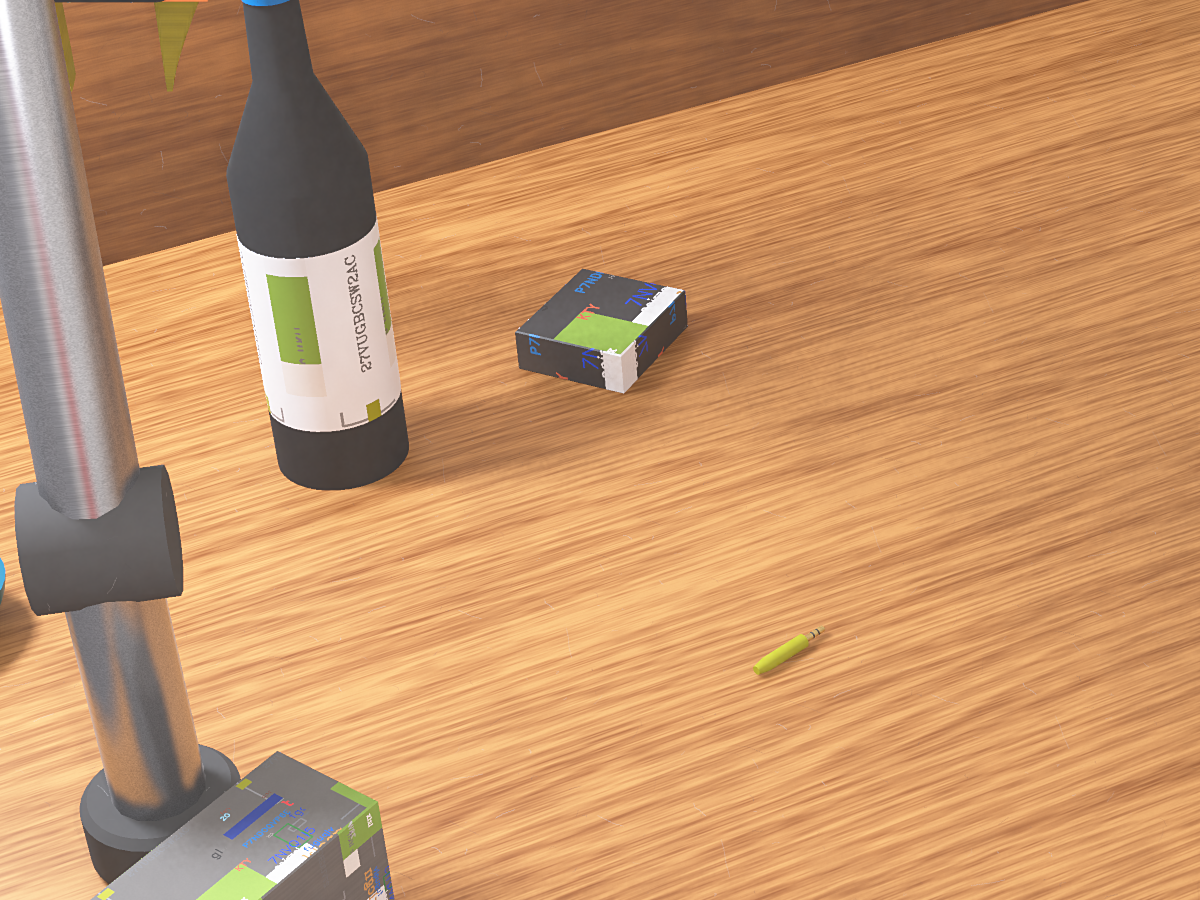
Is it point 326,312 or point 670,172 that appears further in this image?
point 670,172

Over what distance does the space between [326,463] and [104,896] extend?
40.0 centimetres

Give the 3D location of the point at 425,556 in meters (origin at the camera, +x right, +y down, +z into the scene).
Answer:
(-0.094, 0.057, 1.322)

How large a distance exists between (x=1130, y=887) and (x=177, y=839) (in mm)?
415

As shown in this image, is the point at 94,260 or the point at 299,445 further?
the point at 299,445

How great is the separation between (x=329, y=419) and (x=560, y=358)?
164 mm

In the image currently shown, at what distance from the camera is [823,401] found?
1.419m

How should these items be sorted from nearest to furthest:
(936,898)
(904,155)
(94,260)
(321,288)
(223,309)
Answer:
1. (94,260)
2. (936,898)
3. (321,288)
4. (223,309)
5. (904,155)

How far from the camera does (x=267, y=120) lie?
1.271 m

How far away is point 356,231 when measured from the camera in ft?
4.280

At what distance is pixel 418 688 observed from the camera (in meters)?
1.229

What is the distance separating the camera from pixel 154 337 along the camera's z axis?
1537 mm

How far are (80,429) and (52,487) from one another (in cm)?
3.0

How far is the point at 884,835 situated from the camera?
43.95 inches

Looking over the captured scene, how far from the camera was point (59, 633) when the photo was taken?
50.77 inches

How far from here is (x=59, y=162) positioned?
976mm

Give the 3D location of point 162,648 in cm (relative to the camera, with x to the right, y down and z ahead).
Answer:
(-19.1, 8.6, 106.8)
